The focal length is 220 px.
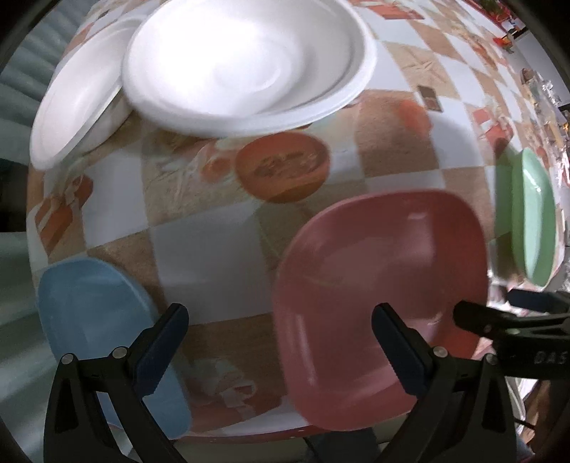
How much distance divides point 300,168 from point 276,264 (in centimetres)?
6.9

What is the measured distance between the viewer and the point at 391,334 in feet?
0.27

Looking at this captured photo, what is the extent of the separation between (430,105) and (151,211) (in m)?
0.27

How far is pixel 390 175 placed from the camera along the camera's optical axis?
0.15 metres

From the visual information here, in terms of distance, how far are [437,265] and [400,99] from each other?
0.15 meters

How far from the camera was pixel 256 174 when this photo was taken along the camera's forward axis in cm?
14.9

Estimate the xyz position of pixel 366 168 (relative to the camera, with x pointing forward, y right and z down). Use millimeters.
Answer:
(150, 63, -54)

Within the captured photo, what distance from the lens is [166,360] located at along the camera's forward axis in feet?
0.25

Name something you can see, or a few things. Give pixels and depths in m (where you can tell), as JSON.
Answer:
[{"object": "pink plate", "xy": [376, 299]}, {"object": "table", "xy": [213, 249], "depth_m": 0.151}]

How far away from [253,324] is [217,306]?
1.17 inches

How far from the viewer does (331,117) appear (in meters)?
0.15

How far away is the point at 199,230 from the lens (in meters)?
0.15

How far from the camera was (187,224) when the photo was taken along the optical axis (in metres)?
0.15

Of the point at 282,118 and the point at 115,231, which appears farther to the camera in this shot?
the point at 115,231

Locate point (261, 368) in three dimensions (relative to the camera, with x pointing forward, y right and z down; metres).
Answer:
(0.154, -0.017, 0.103)

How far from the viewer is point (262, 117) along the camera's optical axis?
0.11 m
